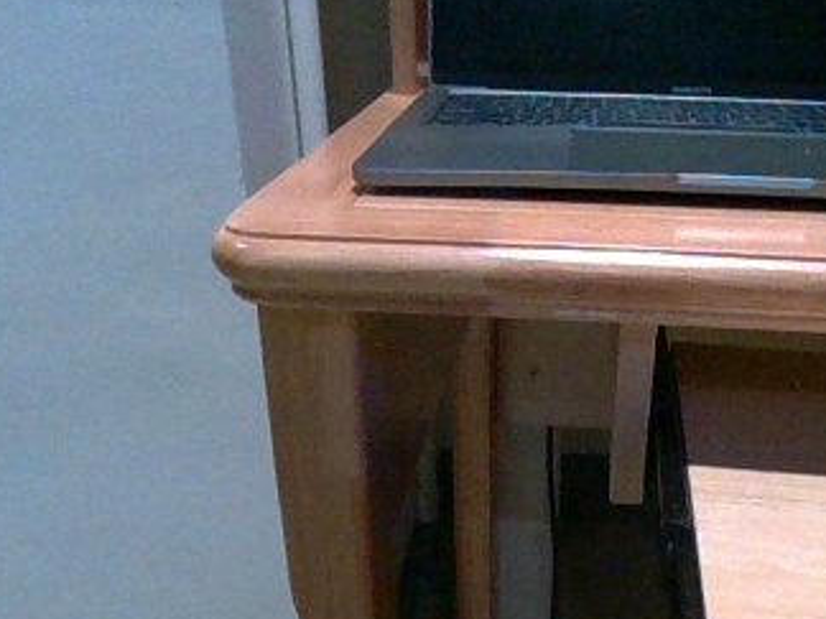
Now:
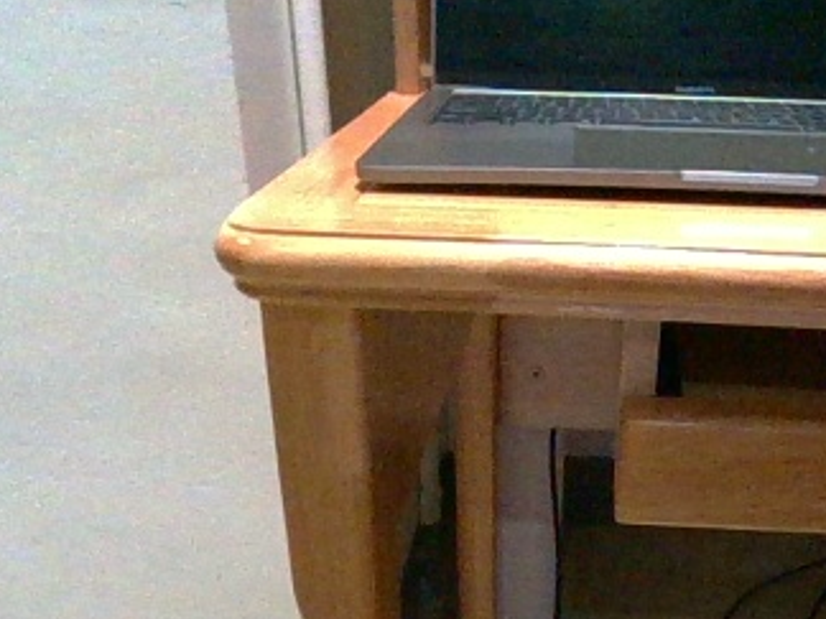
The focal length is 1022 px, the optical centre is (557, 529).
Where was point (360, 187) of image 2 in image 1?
[357, 189]
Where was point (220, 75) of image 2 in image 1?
[217, 74]
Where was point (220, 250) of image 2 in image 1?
[217, 254]
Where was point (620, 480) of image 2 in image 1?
[616, 479]
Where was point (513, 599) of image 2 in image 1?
[511, 598]
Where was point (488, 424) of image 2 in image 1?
[485, 422]
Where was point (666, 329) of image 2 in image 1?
[663, 333]
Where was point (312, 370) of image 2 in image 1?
[309, 373]
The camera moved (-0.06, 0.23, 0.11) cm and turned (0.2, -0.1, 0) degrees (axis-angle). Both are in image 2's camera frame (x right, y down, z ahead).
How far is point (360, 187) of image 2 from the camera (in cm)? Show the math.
Same point in image 1: (357, 189)
Lens distortion: small
Without the rotation = (357, 189) rotated by (-0.2, 0.1, 0) degrees = (359, 193)
Parallax in y = 193 - 187 = 6 px, too small to triangulate
Depth by eye: about 38.9 cm
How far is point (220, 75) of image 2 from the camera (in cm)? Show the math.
Same point in image 1: (217, 74)
Lens distortion: small
Without the rotation = (217, 74) rotated by (-0.2, 0.1, 0) degrees = (220, 79)
Parallax in y = 79 - 75 = 4 px, too small to triangulate
Depth by eye: about 59.9 cm
